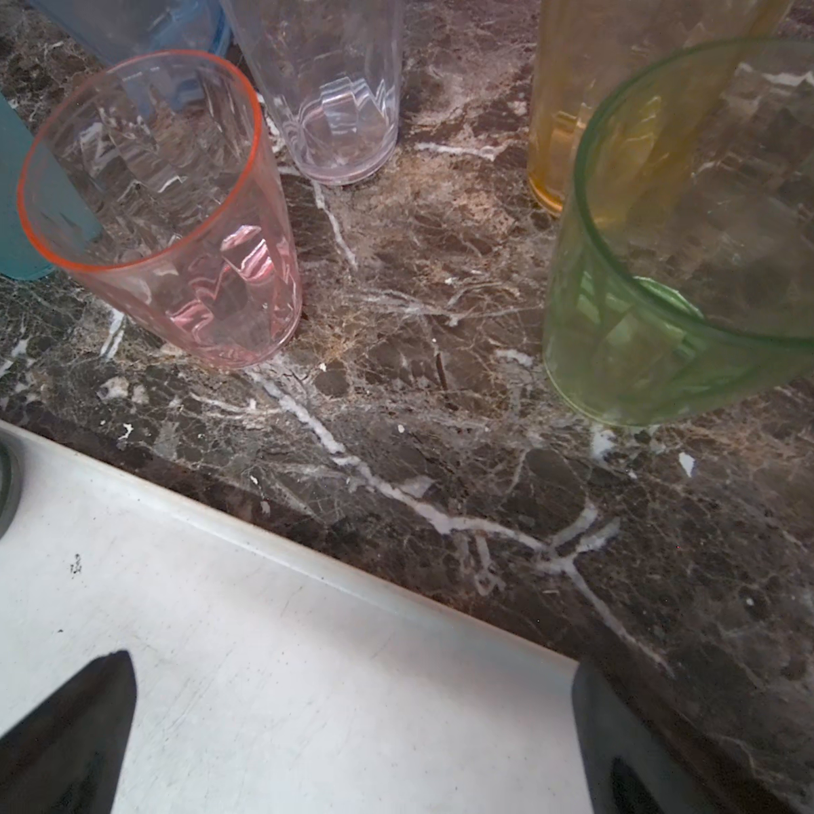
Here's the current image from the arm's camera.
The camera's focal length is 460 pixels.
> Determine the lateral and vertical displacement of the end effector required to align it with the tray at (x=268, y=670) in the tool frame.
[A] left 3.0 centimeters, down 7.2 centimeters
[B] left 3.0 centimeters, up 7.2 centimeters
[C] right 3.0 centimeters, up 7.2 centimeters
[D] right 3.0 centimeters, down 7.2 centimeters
[A] left 3.0 centimeters, down 7.2 centimeters
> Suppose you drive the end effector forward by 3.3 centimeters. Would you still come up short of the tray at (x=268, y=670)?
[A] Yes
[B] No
[A] Yes
